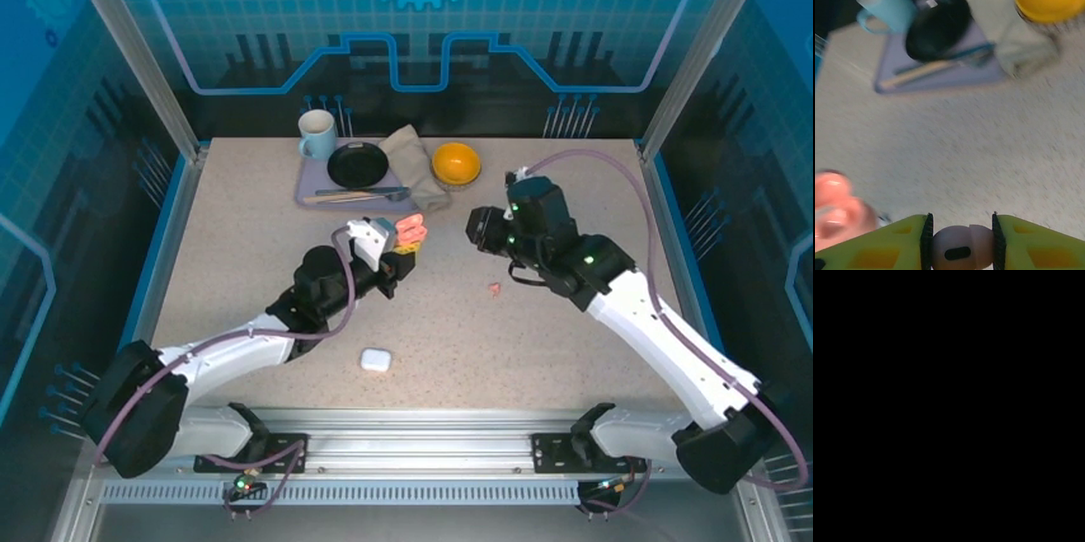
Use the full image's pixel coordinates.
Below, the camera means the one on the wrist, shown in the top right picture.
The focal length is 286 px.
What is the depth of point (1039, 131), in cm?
38.8
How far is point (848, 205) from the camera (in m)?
0.164
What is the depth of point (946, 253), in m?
0.081
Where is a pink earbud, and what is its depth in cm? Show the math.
Position in the image: (955, 253)
Edge pixels: (932, 260), (992, 260)
Apparent span = 992 - 932 = 60 px
True span ~ 1.8 cm
Distance = focal length * true span / apparent span = 286 * 1.8 / 60 = 8.6 cm
